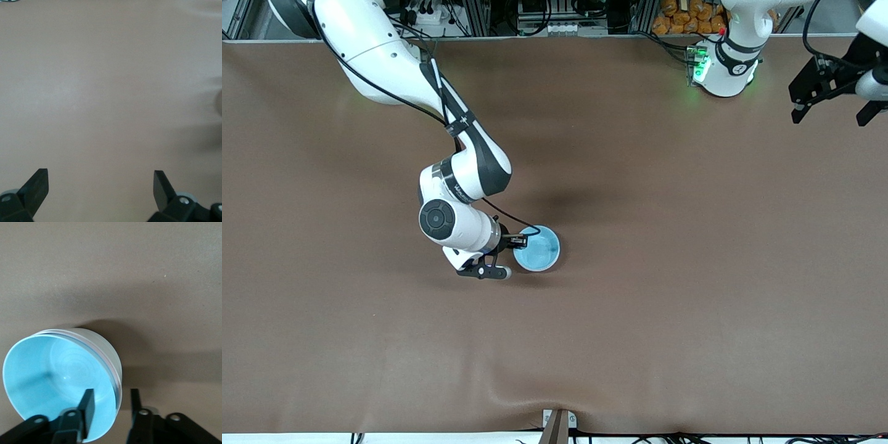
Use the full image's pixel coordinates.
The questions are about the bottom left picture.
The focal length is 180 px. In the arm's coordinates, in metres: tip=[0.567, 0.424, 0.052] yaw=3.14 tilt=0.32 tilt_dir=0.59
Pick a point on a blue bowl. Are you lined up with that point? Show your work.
Blue bowl: at (60, 384)
Where the gripper would land: (124, 374)
Offset right in the picture ~ -0.080 m
Offset up in the picture ~ -0.020 m
Picture right, in the arm's axes = (cos(yaw), sin(yaw)) = (cos(3.14), sin(3.14)) = (-1.000, 0.002)
Picture up, in the arm's axes = (-sin(yaw), cos(yaw)) = (-0.002, -1.000)
Move = offset right * picture right + offset up * picture up = -0.080 * (-1.000, 0.002) + (-0.020) * (-0.002, -1.000) = (0.080, 0.020) m
Goal = tip + move = (0.567, 0.424) + (0.080, 0.020) = (0.647, 0.444) m
Distance to move = sqrt(0.080**2 + 0.020**2) = 0.082 m
Lined up (within 0.02 m)? 0.082 >= 0.02, so no
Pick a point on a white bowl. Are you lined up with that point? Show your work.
White bowl: at (109, 355)
Where the gripper would land: (124, 374)
Offset right in the picture ~ -0.007 m
Offset up in the picture ~ 0.036 m
Picture right, in the arm's axes = (cos(yaw), sin(yaw)) = (cos(3.14), sin(3.14)) = (-1.000, 0.002)
Picture up, in the arm's axes = (-sin(yaw), cos(yaw)) = (-0.002, -1.000)
Move = offset right * picture right + offset up * picture up = -0.007 * (-1.000, 0.002) + 0.036 * (-0.002, -1.000) = (0.007, -0.036) m
Goal = tip + move = (0.567, 0.424) + (0.007, -0.036) = (0.574, 0.388) m
Distance to move = sqrt(0.007**2 + (-0.036)**2) = 0.037 m
Lined up (within 0.02 m)? 0.037 >= 0.02, so no
